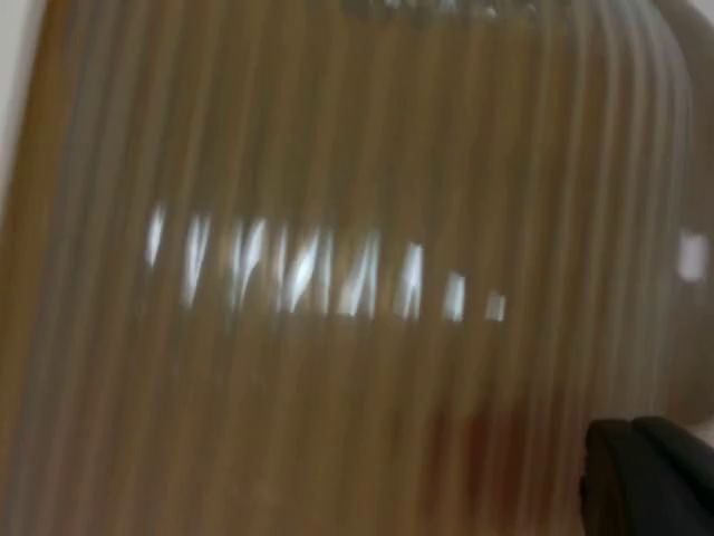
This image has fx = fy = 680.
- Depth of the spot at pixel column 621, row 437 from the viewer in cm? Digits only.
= 12.9
